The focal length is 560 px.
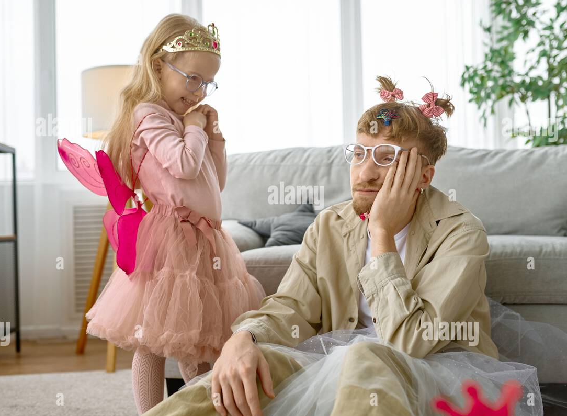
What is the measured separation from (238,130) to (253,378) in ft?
8.93

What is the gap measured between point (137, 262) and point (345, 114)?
243cm

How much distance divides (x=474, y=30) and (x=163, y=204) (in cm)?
282

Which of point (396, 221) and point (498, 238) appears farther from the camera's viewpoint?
point (498, 238)

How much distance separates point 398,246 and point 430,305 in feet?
0.83

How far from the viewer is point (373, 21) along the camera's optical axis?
12.2 feet

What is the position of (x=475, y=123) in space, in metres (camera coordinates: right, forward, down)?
(1.23, 3.60, -0.54)

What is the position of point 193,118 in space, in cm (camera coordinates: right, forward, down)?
(-25, 156, -25)

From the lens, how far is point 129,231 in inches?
59.7

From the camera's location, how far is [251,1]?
367 cm

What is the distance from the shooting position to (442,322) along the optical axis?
1.12 meters

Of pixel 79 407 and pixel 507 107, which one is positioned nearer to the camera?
pixel 79 407

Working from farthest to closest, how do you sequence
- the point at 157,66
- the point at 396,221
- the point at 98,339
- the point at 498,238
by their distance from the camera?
1. the point at 98,339
2. the point at 498,238
3. the point at 157,66
4. the point at 396,221

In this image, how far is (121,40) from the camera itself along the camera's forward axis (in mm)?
3614

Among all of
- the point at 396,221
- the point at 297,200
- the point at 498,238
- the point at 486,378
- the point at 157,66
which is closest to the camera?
the point at 486,378

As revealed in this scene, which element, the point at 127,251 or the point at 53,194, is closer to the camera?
the point at 127,251

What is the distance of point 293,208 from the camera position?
2.59 metres

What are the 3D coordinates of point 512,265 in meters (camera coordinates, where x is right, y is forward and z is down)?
(0.75, 1.83, 0.19)

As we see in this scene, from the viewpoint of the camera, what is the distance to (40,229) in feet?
11.4

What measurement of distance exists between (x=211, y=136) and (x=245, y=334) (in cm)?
68

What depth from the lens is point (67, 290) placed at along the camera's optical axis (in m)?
3.47

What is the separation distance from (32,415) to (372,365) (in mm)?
1560

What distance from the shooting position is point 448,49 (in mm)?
3615
